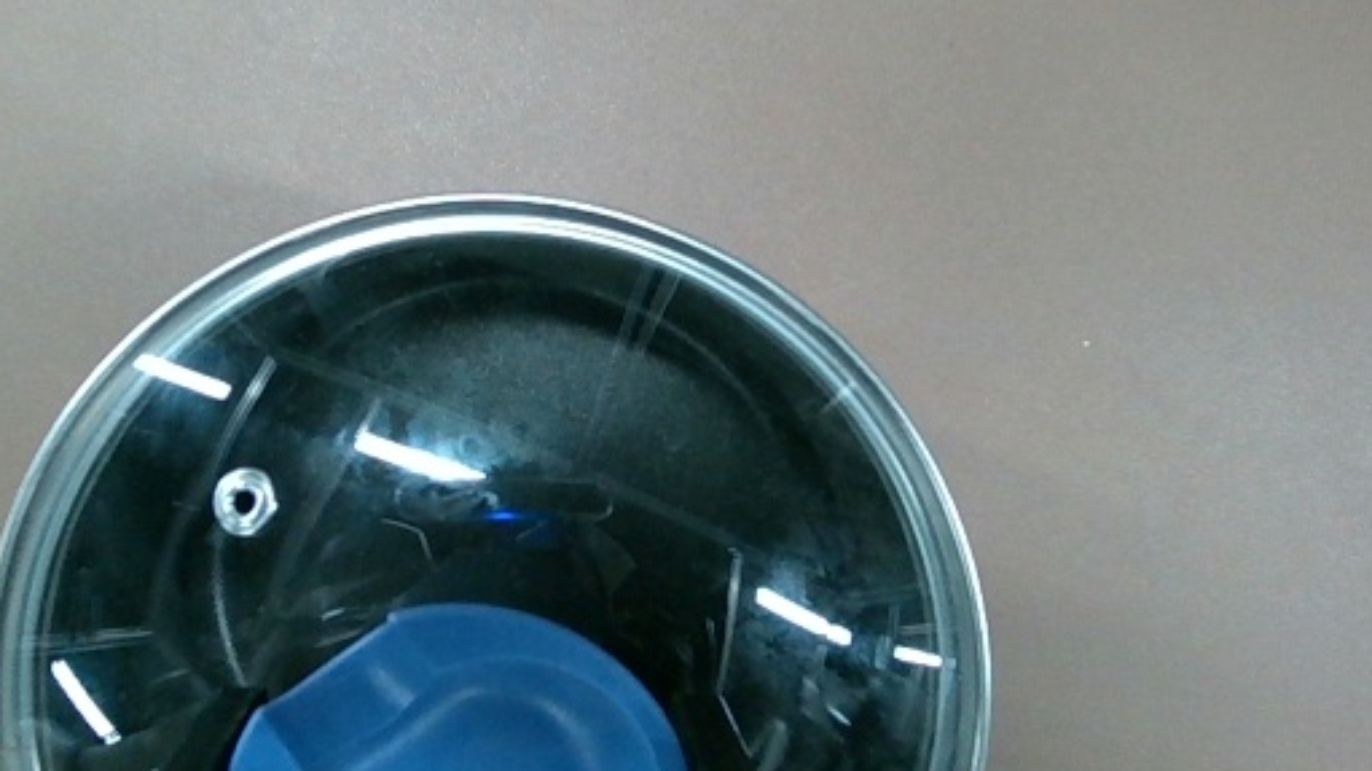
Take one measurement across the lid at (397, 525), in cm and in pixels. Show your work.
Physical size ≈ 16.7 cm
Opposite edges: (13, 510), (966, 549)
Apparent size = √((966 - 13)² + (549 - 510)²) = 954 px
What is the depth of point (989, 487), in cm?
26.6
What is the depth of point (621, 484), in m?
0.211
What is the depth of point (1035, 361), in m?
0.265
